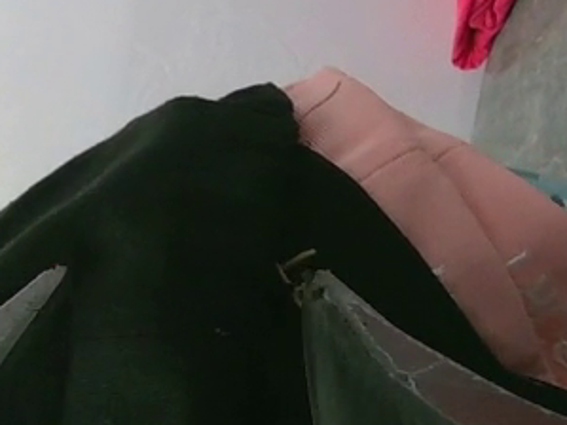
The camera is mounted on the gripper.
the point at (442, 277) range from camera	0.165 meters
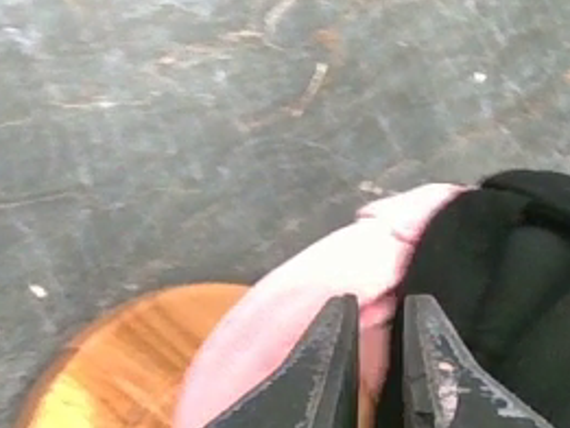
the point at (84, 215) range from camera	0.335 meters
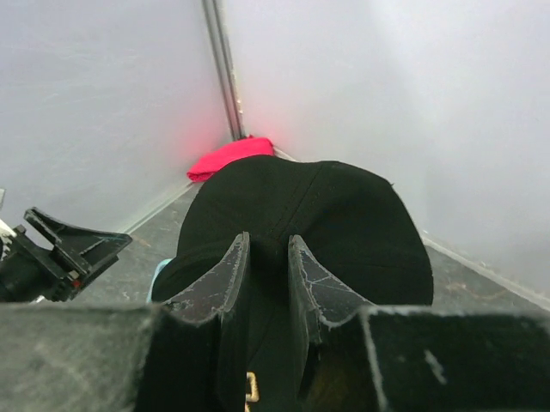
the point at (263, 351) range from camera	0.156 meters
